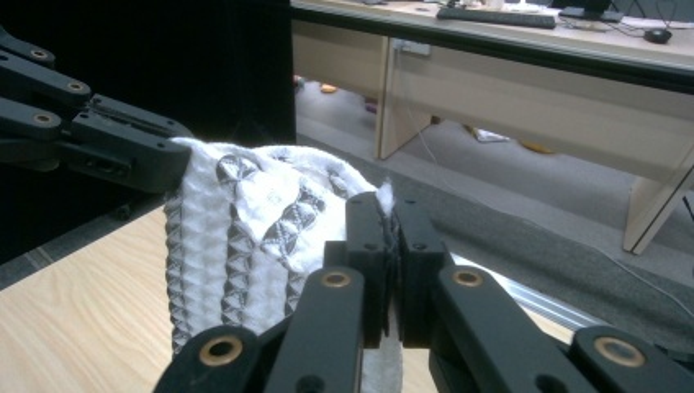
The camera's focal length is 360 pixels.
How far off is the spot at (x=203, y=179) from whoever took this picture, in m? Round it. 0.14 m
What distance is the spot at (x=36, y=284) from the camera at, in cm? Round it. 47 cm
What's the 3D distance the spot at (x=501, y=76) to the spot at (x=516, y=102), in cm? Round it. 12 cm
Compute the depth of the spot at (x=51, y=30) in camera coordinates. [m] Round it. 0.98 m
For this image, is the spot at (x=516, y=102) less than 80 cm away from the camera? No
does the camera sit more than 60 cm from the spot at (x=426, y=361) No
